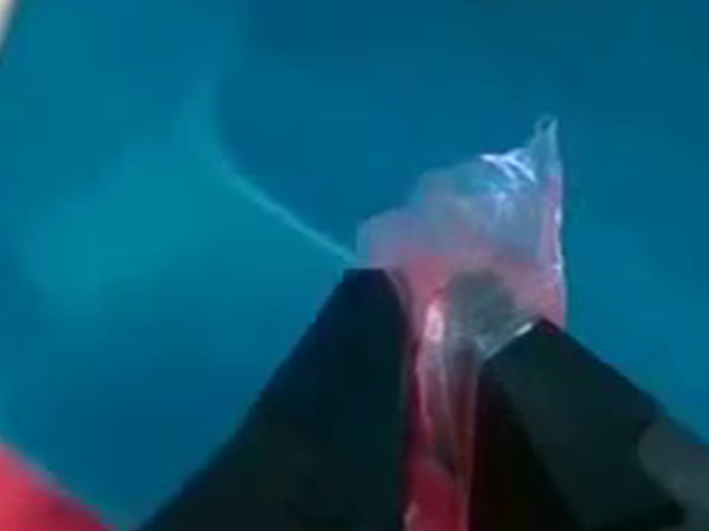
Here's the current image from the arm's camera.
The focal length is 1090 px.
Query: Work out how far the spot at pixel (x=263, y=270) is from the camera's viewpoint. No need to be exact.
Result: 0.19 m.
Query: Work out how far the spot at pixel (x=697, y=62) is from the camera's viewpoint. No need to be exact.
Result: 0.15 m.
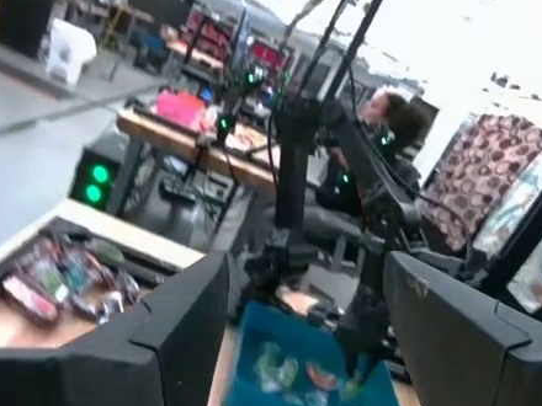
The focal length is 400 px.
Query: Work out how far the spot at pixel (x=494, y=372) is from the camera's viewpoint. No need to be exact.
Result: 0.06 m.
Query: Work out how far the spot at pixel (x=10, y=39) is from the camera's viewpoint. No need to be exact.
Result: 4.73 m.
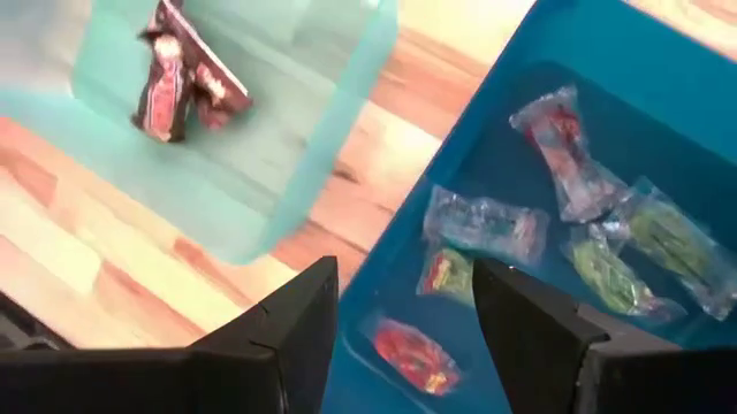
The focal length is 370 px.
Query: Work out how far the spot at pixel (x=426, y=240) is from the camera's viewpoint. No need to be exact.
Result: 0.24 m.
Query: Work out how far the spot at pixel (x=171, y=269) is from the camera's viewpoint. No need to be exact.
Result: 0.30 m.
